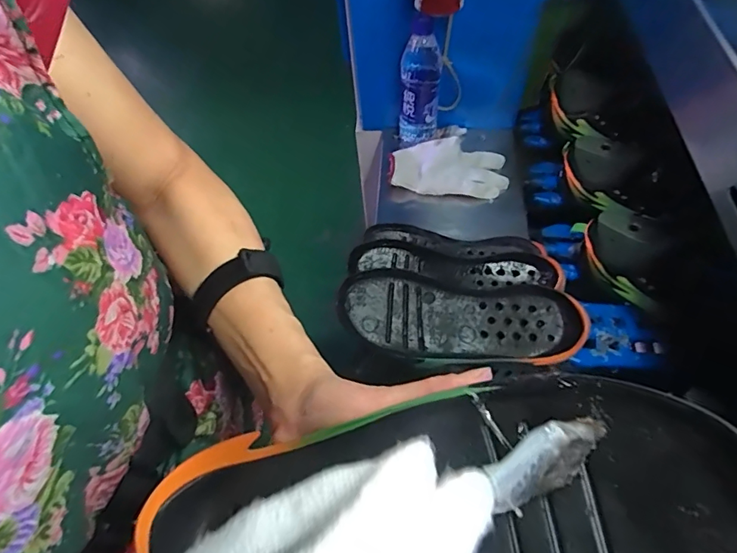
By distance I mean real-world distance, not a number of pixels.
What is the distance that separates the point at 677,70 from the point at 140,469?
553 millimetres

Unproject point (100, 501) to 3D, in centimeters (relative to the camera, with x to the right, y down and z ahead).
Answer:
(-15.0, 12.5, 27.5)

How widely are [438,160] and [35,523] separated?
0.674 metres

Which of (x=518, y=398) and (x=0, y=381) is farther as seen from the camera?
(x=518, y=398)

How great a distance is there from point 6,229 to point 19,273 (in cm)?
1.7

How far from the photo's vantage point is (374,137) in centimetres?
88.4

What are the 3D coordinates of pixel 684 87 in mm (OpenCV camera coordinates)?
(285, -172, 420)

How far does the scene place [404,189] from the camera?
79.3 centimetres

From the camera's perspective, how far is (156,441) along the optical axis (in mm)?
321

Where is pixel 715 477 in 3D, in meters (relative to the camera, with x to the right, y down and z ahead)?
(0.123, 0.070, 0.176)

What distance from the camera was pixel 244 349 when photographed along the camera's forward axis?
31.7 cm

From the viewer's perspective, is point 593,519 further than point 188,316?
No

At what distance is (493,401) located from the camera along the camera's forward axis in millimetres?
230

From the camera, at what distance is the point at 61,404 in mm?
196

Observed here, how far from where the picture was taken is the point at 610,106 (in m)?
0.737

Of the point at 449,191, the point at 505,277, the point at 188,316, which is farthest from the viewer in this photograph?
the point at 449,191

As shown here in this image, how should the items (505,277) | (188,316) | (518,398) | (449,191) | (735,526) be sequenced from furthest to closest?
(449,191), (505,277), (188,316), (518,398), (735,526)

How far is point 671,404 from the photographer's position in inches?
7.38

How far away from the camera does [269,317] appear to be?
31.7 centimetres

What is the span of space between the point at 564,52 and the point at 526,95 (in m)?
0.112

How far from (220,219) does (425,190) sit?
0.466 meters

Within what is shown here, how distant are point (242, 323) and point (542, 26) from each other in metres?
0.658

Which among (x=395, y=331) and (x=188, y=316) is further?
(x=395, y=331)
